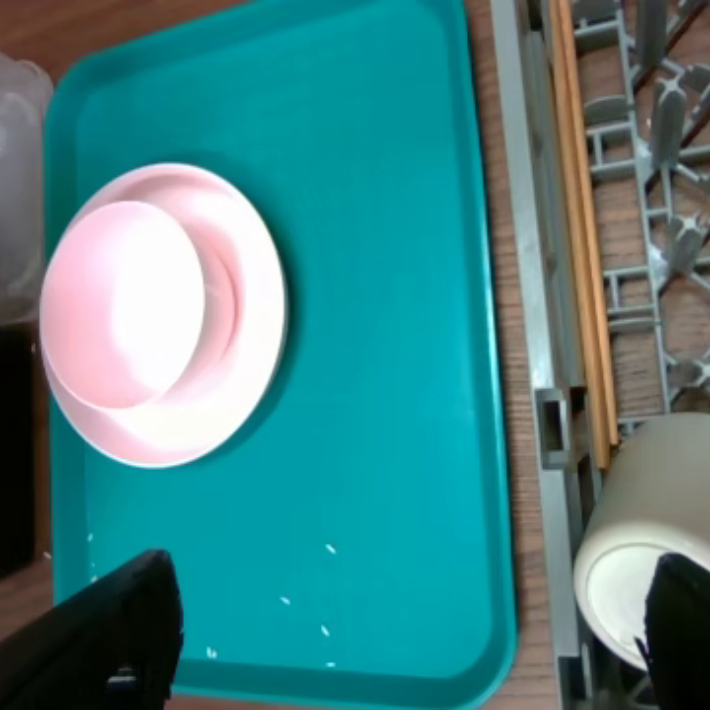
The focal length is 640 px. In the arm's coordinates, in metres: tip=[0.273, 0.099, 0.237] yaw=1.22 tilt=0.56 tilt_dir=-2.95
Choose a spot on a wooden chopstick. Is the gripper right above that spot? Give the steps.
Wooden chopstick: pixel (602, 440)
Spot straight below the gripper: (536, 467)
Error right in the picture ≈ 0.021 m
Error up in the picture ≈ 0.004 m
Picture right, in the arm's axes = (cos(yaw), sin(yaw)) = (cos(1.22), sin(1.22)) = (0.344, 0.939)
Picture up, in the arm's axes = (-sin(yaw), cos(yaw)) = (-0.939, 0.344)
Move = error right × picture right + error up × picture up = 0.021 × (0.344, 0.939) + 0.004 × (-0.939, 0.344) = (0.003, 0.021) m
Goal = tip + move = (0.273, 0.099) + (0.003, 0.021) = (0.276, 0.120) m
Length of the move = √(0.003² + 0.021²) = 0.021 m
Lined up (within 0.02 m)? 0.021 ≥ 0.02, so no
